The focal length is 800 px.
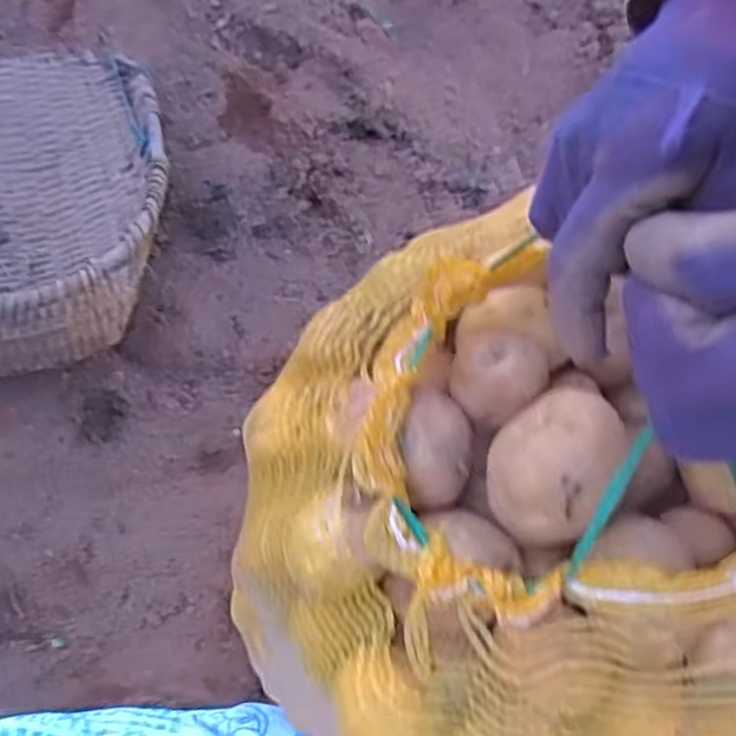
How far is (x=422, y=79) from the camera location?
149.7cm

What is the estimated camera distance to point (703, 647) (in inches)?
12.69

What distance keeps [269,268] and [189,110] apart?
12.08 inches

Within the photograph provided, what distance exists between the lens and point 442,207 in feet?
4.342

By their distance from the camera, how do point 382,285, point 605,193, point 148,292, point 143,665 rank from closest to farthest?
point 605,193, point 382,285, point 143,665, point 148,292

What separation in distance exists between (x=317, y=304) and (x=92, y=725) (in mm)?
669

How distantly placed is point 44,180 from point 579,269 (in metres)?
1.173

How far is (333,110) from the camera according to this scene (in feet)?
4.515

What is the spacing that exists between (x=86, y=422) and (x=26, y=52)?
662mm

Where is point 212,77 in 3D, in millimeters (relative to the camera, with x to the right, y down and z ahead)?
(-253, -462, 1359)

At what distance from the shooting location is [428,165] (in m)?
1.368

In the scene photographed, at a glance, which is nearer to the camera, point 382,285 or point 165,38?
point 382,285

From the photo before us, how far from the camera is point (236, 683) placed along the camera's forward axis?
98.4cm

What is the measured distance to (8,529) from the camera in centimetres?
99.6

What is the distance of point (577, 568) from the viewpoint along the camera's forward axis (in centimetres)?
32.2

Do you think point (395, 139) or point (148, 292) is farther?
point (395, 139)

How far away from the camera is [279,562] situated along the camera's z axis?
37.7 cm

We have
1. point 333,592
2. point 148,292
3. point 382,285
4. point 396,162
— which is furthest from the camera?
point 396,162

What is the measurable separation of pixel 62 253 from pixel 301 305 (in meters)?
0.358

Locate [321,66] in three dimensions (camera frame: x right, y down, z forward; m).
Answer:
(-0.078, -0.496, 1.414)

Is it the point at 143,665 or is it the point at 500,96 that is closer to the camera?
the point at 143,665

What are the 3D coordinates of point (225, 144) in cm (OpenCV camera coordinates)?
(-22.6, -34.5, 131.1)

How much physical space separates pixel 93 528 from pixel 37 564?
0.267ft
